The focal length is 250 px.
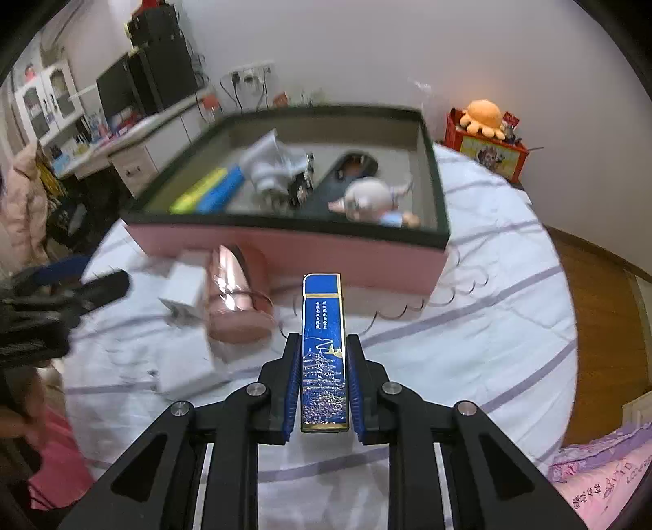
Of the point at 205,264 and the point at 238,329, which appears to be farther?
the point at 205,264

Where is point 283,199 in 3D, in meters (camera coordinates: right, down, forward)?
(-0.036, -0.077, 0.233)

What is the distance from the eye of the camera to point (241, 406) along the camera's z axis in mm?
67

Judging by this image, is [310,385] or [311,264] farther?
[311,264]

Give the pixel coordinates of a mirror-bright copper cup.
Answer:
(234,303)

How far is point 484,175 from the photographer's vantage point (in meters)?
0.246

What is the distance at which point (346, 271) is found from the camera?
168 mm

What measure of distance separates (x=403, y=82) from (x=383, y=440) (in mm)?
1158

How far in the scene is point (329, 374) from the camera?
3.82 inches

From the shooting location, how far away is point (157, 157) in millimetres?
788

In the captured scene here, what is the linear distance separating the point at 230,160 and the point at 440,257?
0.312m

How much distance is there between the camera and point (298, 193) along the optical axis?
22.7cm

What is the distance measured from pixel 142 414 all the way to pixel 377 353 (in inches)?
6.92

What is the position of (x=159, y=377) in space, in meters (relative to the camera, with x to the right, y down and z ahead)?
(-0.109, 0.066, 0.134)

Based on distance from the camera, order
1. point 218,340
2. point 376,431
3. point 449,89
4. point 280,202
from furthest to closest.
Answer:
point 449,89
point 280,202
point 218,340
point 376,431

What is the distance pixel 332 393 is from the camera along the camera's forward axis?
0.303 ft

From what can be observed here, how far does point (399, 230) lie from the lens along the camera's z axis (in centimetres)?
13.1

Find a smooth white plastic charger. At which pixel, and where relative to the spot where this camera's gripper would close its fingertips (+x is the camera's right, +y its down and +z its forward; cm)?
(183, 287), offset (-10.6, -3.1, 4.2)

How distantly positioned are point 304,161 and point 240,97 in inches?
44.87
